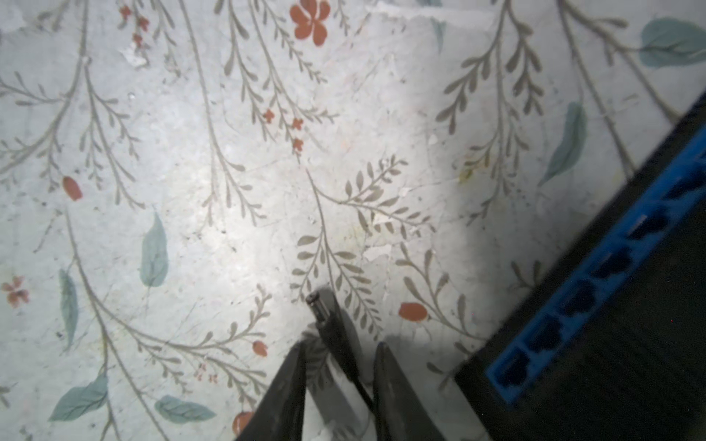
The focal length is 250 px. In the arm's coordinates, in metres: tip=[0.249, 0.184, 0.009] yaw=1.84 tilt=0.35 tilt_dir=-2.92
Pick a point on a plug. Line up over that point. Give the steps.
Plug: pixel (331, 324)
Where the gripper would land: (337, 355)
Error right in the picture ≈ -0.002 m
Error up in the picture ≈ 0.012 m
Picture right, in the arm's axes = (cos(yaw), sin(yaw)) = (cos(1.84), sin(1.84)) = (-0.266, 0.964)
Picture up, in the arm's axes = (-sin(yaw), cos(yaw)) = (-0.964, -0.266)
Move = error right × picture right + error up × picture up = -0.002 × (-0.266, 0.964) + 0.012 × (-0.964, -0.266) = (-0.011, -0.005) m
Goal = tip + move = (0.249, 0.184) + (-0.011, -0.005) = (0.238, 0.179) m
Distance to move = √((-0.011)² + (-0.005)²) = 0.012 m
Lined up to begin with (within 0.02 m)? 0.012 < 0.02, so yes
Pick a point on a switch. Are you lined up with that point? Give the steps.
Switch: pixel (630, 344)
Where the gripper would land: (337, 355)
Error right in the picture ≈ 0.079 m
Error up in the picture ≈ 0.021 m
Picture right, in the arm's axes = (cos(yaw), sin(yaw)) = (cos(1.84), sin(1.84)) = (-0.266, 0.964)
Picture up, in the arm's axes = (-sin(yaw), cos(yaw)) = (-0.964, -0.266)
Move = error right × picture right + error up × picture up = 0.079 × (-0.266, 0.964) + 0.021 × (-0.964, -0.266) = (-0.041, 0.071) m
Goal = tip + move = (0.249, 0.184) + (-0.041, 0.071) = (0.208, 0.255) m
Distance to move = √((-0.041)² + 0.071²) = 0.082 m
Lined up (within 0.02 m)? 0.082 ≥ 0.02, so no
